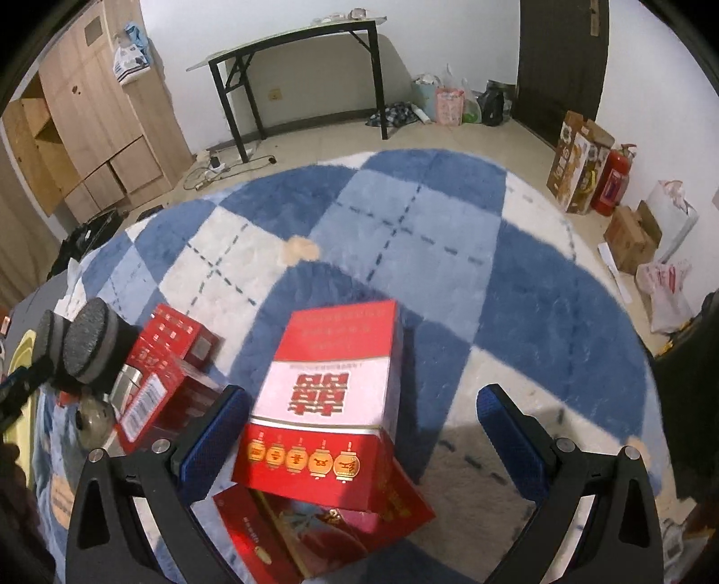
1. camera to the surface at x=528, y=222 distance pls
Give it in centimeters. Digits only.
19.2
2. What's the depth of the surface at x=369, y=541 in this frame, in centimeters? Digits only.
8.6
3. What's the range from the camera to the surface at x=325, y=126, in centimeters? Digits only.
153.1
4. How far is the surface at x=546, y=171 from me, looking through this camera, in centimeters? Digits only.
107.2
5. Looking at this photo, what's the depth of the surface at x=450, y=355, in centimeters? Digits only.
15.0
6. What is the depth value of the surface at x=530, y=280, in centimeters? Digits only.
16.8
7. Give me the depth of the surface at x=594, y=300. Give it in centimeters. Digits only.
14.4
